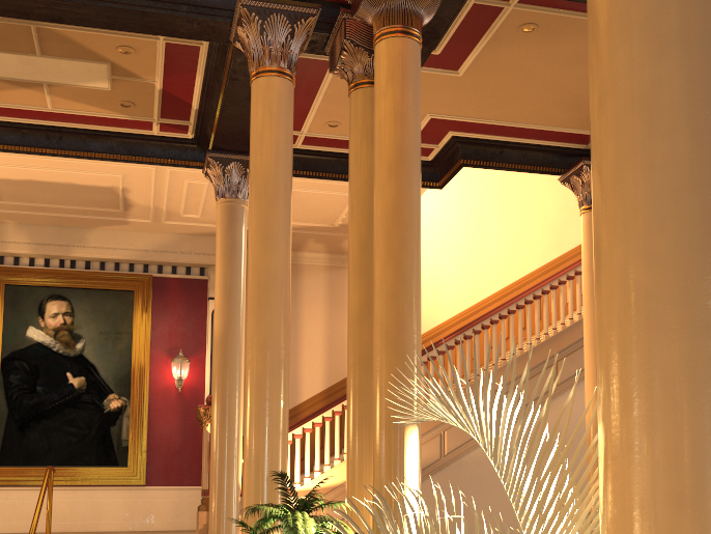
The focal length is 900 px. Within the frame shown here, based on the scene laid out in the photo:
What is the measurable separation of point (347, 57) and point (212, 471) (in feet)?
15.3

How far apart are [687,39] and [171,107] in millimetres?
9049

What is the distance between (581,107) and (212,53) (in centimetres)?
403

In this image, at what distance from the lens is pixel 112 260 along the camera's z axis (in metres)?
14.9

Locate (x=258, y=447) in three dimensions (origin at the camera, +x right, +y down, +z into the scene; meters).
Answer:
(-0.72, 1.38, 6.79)

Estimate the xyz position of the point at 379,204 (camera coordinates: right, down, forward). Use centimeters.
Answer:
(18, -44, 671)

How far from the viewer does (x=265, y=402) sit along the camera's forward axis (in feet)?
22.6

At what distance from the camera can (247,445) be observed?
6.85m

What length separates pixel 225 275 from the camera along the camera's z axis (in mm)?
10349

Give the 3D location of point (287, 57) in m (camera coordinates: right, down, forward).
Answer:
(-0.57, -1.67, 7.65)

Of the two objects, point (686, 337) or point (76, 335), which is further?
point (76, 335)

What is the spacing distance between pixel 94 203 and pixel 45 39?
16.3 feet

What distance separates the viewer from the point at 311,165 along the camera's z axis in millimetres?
11367

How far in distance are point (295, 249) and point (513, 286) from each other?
4.16 meters

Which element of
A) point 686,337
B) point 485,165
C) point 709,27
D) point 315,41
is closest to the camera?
point 686,337

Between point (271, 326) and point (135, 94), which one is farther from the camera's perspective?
point (135, 94)

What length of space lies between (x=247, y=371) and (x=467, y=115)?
467cm

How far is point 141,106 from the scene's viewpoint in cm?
1017

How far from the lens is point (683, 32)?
162 cm

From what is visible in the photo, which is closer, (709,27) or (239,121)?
(709,27)

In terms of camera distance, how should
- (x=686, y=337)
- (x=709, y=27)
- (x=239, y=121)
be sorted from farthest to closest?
(x=239, y=121)
(x=709, y=27)
(x=686, y=337)

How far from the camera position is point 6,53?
29.7ft

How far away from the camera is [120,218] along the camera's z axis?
46.5ft
